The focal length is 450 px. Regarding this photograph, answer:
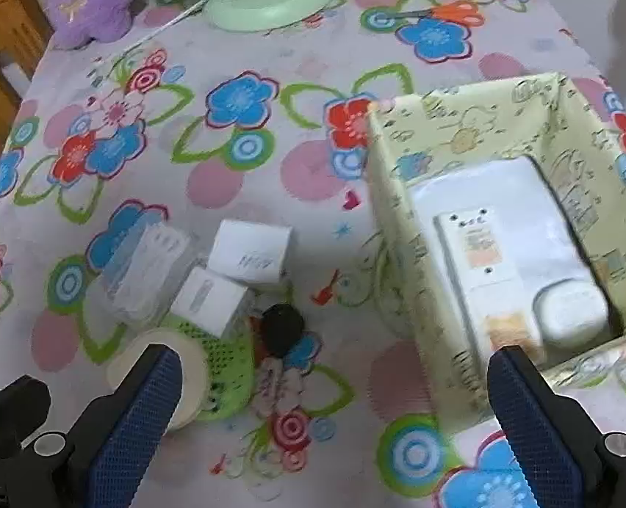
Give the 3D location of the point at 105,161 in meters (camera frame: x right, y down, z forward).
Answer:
(-0.214, -0.093, 0.424)

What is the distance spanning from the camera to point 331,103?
41.3cm

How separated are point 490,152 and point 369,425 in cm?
22.2

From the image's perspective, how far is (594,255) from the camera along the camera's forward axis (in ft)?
0.919

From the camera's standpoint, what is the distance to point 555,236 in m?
0.314

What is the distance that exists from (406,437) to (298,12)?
0.461 meters

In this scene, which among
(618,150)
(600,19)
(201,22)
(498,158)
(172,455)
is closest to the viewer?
(618,150)

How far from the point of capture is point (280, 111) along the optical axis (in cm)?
41.8

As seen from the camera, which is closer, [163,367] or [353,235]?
[163,367]

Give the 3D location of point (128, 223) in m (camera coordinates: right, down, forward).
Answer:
(-0.166, -0.026, 0.383)

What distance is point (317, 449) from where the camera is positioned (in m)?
0.282

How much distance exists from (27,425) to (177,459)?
0.189 metres

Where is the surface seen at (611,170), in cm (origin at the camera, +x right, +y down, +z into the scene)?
(19.3, -5.2, 24.3)

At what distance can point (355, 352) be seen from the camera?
30.8 centimetres

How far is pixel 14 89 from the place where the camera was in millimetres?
668

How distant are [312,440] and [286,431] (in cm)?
1.8

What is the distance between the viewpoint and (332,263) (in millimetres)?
340

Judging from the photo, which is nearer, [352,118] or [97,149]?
[352,118]

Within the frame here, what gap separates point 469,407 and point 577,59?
1.386ft

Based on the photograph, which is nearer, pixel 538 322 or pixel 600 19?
pixel 538 322

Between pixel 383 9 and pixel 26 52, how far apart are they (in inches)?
21.72

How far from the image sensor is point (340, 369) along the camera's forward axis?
30.4 centimetres

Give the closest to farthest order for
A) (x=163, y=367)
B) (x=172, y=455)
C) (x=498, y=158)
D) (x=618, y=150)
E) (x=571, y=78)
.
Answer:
1. (x=163, y=367)
2. (x=618, y=150)
3. (x=172, y=455)
4. (x=498, y=158)
5. (x=571, y=78)
